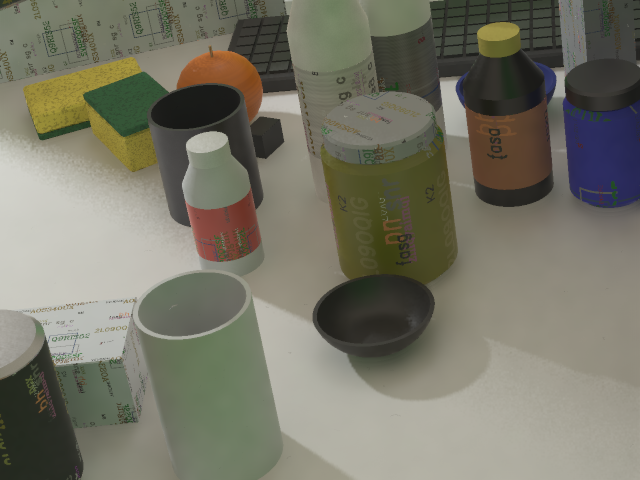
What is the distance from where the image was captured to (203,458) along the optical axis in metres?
0.970

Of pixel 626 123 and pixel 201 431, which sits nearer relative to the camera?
pixel 201 431

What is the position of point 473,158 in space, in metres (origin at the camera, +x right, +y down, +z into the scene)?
(0.113, -0.060, 1.201)

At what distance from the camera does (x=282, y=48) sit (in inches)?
57.01

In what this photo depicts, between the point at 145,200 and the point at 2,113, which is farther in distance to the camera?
the point at 2,113

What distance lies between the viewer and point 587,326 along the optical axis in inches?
41.89

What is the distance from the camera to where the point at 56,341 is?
105.1cm

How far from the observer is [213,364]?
0.933m

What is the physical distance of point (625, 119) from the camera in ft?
3.722

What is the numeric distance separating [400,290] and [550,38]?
1.236 feet

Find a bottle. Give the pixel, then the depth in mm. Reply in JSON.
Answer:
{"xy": [221, 207], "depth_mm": 1146}

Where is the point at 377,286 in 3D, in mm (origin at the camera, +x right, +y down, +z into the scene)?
(39, 32, 1107)

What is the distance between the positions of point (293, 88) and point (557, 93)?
0.755ft

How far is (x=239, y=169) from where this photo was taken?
1.152 meters

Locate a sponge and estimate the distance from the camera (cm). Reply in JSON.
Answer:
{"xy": [125, 118], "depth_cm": 132.9}

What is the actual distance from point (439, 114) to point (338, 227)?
7.24 inches

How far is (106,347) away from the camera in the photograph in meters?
1.037

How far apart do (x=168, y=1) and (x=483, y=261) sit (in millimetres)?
499

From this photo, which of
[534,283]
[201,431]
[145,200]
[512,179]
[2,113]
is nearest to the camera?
[201,431]
